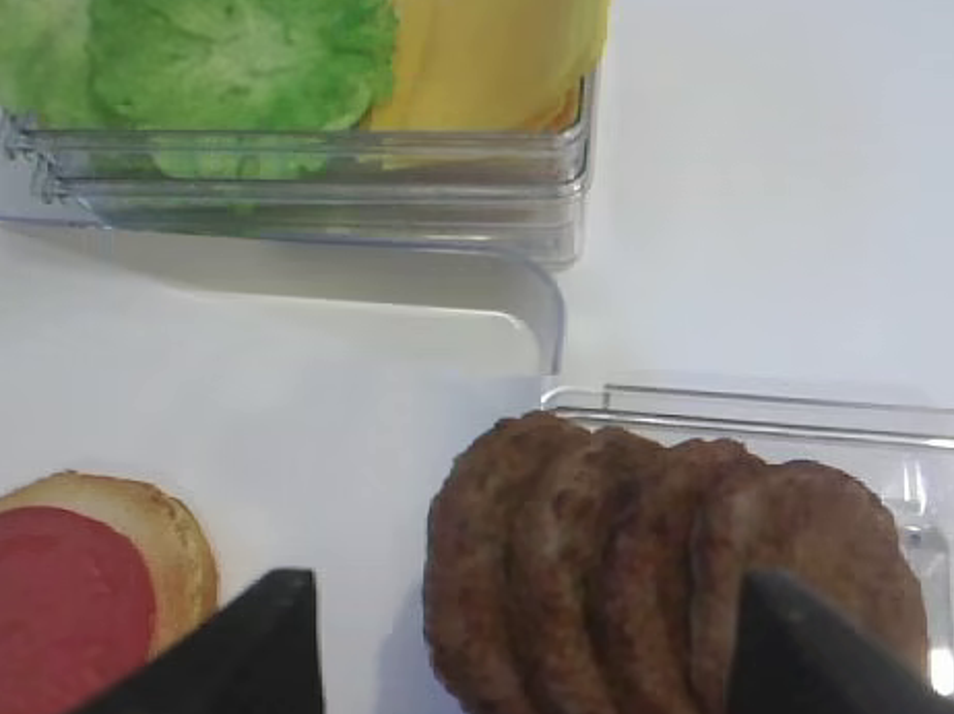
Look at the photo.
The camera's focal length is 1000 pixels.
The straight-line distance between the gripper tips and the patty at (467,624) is 12 centimeters.
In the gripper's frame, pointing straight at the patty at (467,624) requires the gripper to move down.
